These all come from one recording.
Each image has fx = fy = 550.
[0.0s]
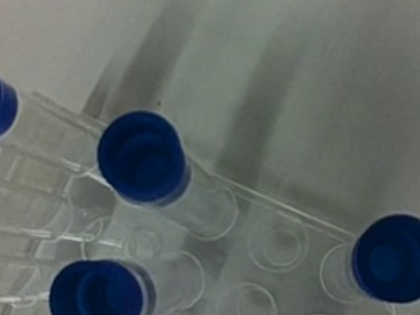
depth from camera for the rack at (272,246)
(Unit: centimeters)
16.0 cm.
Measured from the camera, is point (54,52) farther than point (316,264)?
Yes.
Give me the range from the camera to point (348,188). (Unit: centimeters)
16.1 cm.
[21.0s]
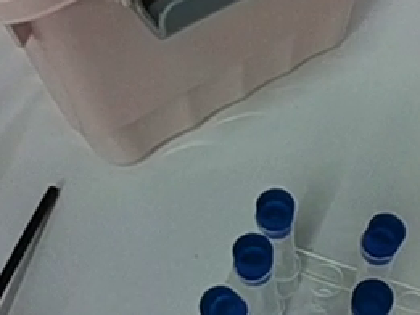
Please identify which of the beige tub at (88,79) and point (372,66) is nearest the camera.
The beige tub at (88,79).
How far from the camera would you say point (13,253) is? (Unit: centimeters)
26.9 cm.
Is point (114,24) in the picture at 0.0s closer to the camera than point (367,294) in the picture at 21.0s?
No.
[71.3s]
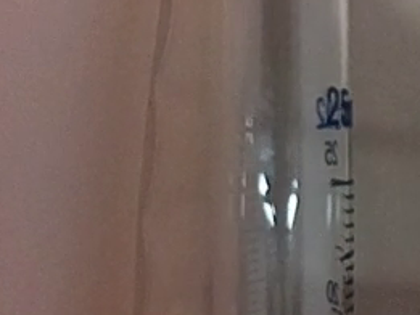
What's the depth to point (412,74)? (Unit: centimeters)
15.9 cm.
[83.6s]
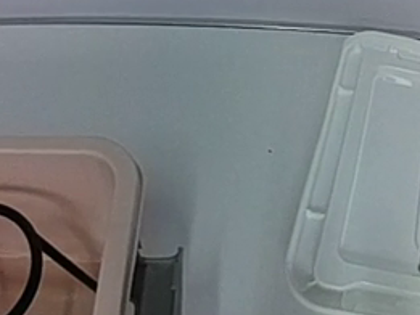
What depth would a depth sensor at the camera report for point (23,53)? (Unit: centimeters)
56.0 cm.
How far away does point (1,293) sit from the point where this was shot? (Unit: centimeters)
38.4 cm.
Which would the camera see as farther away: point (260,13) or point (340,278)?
Point (260,13).
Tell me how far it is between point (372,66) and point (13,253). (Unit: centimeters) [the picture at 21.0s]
23.0 cm.
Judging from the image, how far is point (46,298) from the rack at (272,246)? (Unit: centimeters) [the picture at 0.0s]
7.4 cm.
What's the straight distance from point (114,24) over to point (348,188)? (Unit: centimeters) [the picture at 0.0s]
9.5 cm.
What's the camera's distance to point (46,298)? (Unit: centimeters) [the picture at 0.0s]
16.8 cm.
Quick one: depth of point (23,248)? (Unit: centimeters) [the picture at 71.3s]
17.3 cm.
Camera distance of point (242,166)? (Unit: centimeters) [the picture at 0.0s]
16.8 cm.
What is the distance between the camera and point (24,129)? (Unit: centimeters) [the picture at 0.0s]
18.2 cm.
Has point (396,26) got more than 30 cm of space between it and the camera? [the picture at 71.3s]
No.
